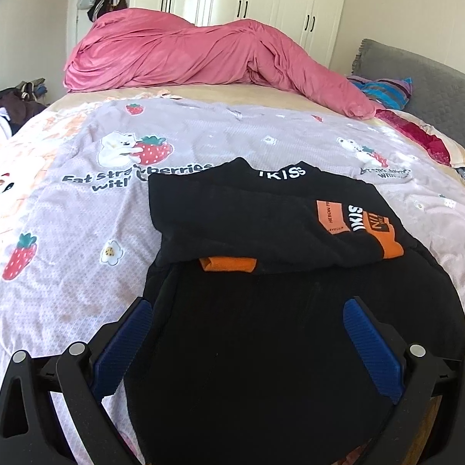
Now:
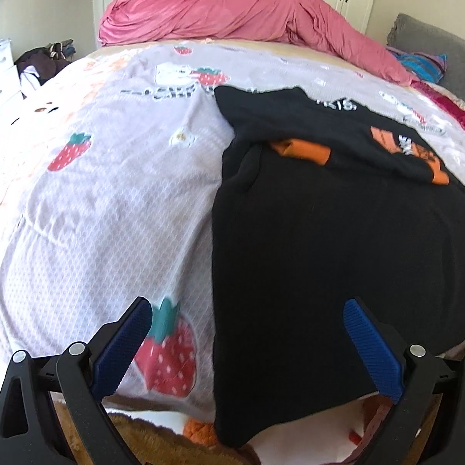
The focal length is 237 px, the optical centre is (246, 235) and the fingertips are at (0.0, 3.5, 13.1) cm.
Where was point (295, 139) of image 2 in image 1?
[214, 257]
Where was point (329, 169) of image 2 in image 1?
[256, 279]
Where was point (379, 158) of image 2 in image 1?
[315, 253]
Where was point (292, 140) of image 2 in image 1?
[211, 258]
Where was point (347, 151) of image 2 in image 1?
[274, 259]
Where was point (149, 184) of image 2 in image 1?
[80, 319]
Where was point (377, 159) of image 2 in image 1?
[313, 257]
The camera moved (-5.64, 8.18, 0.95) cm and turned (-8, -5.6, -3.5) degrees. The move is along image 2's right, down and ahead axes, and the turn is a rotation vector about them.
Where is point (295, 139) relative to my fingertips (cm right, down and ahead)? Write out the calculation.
Match in image 1: (214, 257)
Lens distortion: too large to triangulate
Depth by eye ~ 21.9 cm
Right of the camera ~ 4.9 cm
Down from the camera ~ -9.6 cm
Offset = (right, down, depth) - fingertips = (4.9, -9.6, 21.9) - (0.0, 3.5, 13.1) = (4.9, -13.1, 8.8) cm
If I closed now, would that point be between the fingertips? no
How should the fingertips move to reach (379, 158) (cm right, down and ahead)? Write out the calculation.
Match in image 1: (315, 253)
Lens distortion: too large to triangulate
Depth by eye ~ 24.2 cm
Right of the camera ~ 16.0 cm
Down from the camera ~ -9.3 cm
Offset = (right, down, depth) - fingertips = (16.0, -9.3, 24.2) - (0.0, 3.5, 13.1) = (16.0, -12.8, 11.1) cm
If I closed now, would that point be between the fingertips? no
